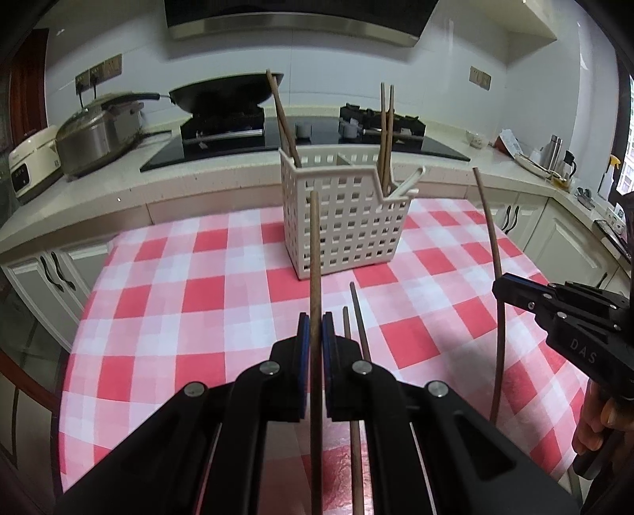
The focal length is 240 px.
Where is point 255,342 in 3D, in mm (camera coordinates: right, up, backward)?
(-63, -85, -241)

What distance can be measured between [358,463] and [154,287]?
32.2 cm

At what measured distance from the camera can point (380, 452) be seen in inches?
1.68

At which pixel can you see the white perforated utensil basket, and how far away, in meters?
(345, 226), 0.273 meters

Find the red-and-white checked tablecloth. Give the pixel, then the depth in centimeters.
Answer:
(206, 285), 29.7 centimeters

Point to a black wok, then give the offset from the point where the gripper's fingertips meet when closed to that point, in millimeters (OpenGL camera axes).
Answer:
(226,93), offset (-198, 406, -293)

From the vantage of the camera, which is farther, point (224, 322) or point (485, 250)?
point (485, 250)

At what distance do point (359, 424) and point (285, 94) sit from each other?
0.993 m

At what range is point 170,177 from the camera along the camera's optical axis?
1.113ft

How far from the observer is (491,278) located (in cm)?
32.6

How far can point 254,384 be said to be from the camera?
2.64 inches

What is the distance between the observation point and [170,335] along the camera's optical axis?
236mm

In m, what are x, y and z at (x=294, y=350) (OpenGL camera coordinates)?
(-0.008, -0.034, -0.089)

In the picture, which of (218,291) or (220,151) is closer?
(218,291)

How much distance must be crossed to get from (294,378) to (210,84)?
56.4 cm

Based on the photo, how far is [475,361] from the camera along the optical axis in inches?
8.70

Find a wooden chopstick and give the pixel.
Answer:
(315, 277)

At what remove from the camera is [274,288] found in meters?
0.300

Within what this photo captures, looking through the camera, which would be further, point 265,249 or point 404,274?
point 265,249

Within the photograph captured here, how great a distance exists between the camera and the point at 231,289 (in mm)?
295

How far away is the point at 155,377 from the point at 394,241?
0.335 metres
